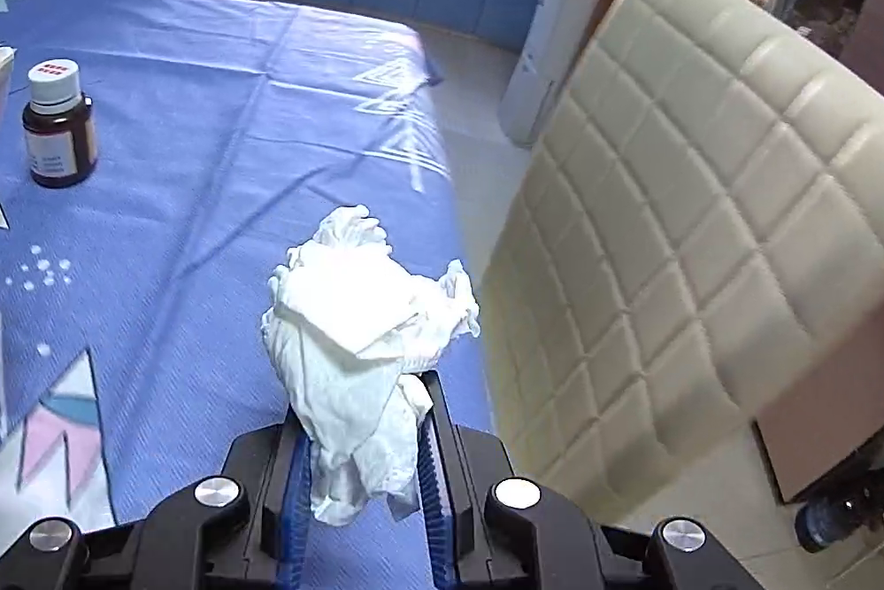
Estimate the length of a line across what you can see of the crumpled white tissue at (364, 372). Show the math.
Real size ≈ 3.8 cm
Endpoints: (260, 336), (429, 395)
Apparent size = √((429 - 260)² + (395 - 336)²) = 179 px
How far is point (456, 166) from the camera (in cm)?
190.8
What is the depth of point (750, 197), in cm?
28.7
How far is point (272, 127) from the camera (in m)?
0.377
